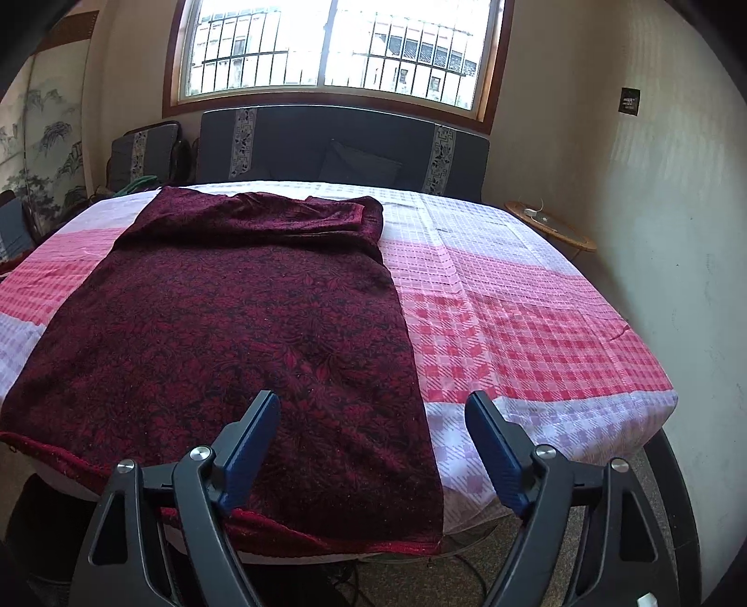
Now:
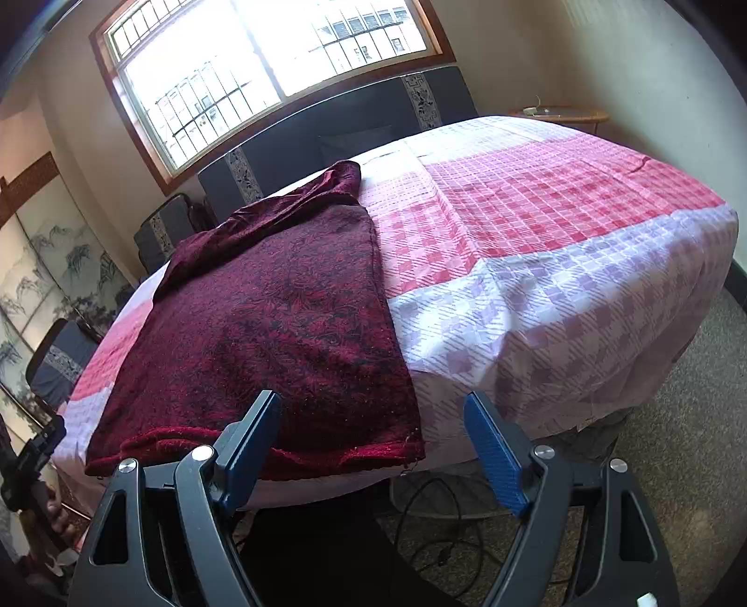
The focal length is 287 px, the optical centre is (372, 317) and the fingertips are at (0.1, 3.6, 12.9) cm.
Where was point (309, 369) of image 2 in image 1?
[349, 463]
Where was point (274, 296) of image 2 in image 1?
[293, 346]
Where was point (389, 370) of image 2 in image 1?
[434, 487]
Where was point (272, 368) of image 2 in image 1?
[305, 449]
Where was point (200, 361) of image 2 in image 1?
[201, 401]
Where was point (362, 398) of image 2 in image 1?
[404, 505]
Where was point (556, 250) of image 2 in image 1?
[548, 403]
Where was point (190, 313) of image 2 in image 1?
[173, 305]
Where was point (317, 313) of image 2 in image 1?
[351, 395]
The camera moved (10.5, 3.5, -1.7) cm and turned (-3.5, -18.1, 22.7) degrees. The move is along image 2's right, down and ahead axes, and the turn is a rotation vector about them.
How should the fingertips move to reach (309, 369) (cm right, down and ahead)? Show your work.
Same point in image 1: (349, 463)
Lens distortion: small
Without the rotation = (349, 463) rotated by (3.5, 18.1, -22.7) degrees = (495, 429)
Disparity in x = 495 - 309 = 186 px
Pixels from centre = 495 - 372 = 123 px
Depth = (focal length × move right - pixels from centre × move ahead) / disparity = (287 × 10.5 - 123 × (-1.7)) / 186 = (3013.5 - (-209.1)) / 186 = 3222.6 / 186 = 17.3 cm
Right of the camera = (x - centre x) × depth / focal length = (309 - 372) × 17.3 / 287 = -3.8 cm
Down from the camera = (y - centre y) × depth / focal length = (369 - 317) × 17.3 / 287 = 3.1 cm
From the fingertips = (right, down, depth) - fingertips = (-3.8, 3.1, 17.3) - (0.1, 3.6, 12.9) = (-3.9, -0.5, 4.4) cm
Would closing now pinch that exact spot? no
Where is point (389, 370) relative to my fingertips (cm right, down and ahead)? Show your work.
Same point in image 1: (434, 487)
Lens distortion: too large to triangulate
Depth ≈ 14.5 cm
Right of the camera = (x - centre x) × depth / focal length = (389 - 372) × 14.5 / 287 = 0.9 cm
Down from the camera = (y - centre y) × depth / focal length = (370 - 317) × 14.5 / 287 = 2.7 cm
From the fingertips = (right, down, depth) - fingertips = (0.9, 2.7, 14.5) - (0.1, 3.6, 12.9) = (0.8, -0.9, 1.6) cm
Would closing now pinch that exact spot? no
